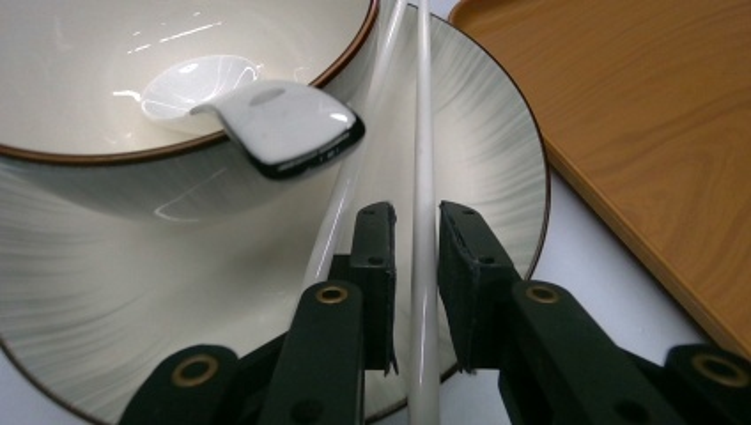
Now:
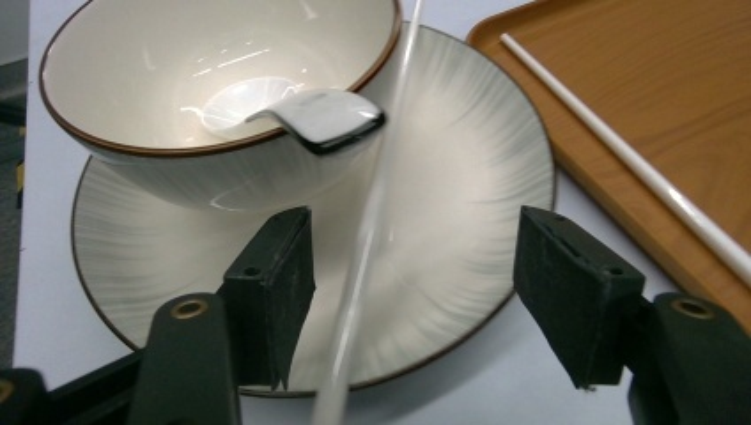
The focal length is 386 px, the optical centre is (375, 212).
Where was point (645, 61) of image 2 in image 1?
[635, 48]
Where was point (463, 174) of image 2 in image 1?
[445, 171]
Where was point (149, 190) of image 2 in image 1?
[66, 199]
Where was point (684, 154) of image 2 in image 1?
[675, 152]
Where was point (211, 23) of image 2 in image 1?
out of view
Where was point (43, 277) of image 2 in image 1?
out of view
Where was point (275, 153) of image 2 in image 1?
[222, 159]
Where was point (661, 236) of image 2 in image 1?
[653, 241]
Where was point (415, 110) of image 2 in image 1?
[392, 97]
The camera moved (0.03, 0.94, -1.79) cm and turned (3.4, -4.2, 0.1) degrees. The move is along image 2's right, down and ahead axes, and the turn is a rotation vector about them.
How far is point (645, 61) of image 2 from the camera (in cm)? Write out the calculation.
Same point in image 1: (635, 48)
Lens distortion: small
With the camera's turn undone = (635, 48) rotated by (-3.4, 4.2, -0.1) degrees = (671, 66)
Disparity in x = 671 − 645 = 26 px
Pixels from centre = 671 − 375 = 296 px
Depth = (focal length × move right − pixels from centre × move ahead) ÷ disparity = (386 × 0.03 − 296 × (-1.79)) ÷ 26 = (11.58 − (-529.84)) ÷ 26 = 541.42 ÷ 26 = 20.8 cm
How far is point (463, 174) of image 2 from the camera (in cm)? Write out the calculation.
Same point in image 1: (445, 171)
Lens distortion: small
With the camera's turn undone = (445, 171) rotated by (-3.4, 4.2, -0.1) degrees = (474, 193)
Disparity in y = 193 − 174 = 19 px
Pixels from centre = 193 − 212 = -19 px
Depth = (focal length × move down − pixels from centre × move ahead) ÷ disparity = (386 × 0.94 − (-19) × (-1.79)) ÷ 19 = (362.84 − 34.01) ÷ 19 = 328.83 ÷ 19 = 17.3 cm
